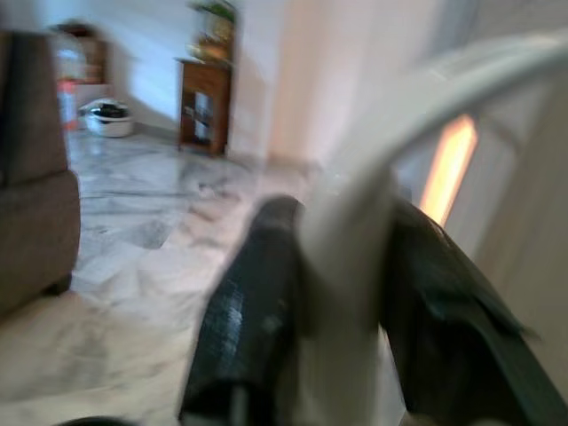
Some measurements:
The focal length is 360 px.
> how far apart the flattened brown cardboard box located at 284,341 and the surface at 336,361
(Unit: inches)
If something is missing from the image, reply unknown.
unknown
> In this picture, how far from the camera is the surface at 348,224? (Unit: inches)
2.6
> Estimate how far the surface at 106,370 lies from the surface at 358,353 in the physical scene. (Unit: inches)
42.8
